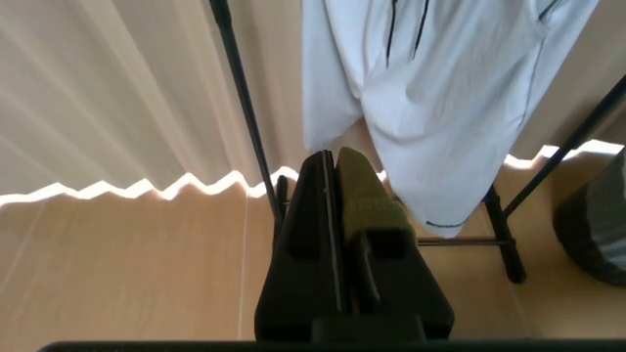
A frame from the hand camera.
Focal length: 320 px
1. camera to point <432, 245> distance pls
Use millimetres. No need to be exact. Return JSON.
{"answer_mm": 1051}
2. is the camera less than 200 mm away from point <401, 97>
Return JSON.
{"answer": false}
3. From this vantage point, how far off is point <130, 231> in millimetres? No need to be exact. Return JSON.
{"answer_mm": 1146}
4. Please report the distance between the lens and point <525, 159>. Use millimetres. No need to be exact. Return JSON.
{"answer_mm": 1125}
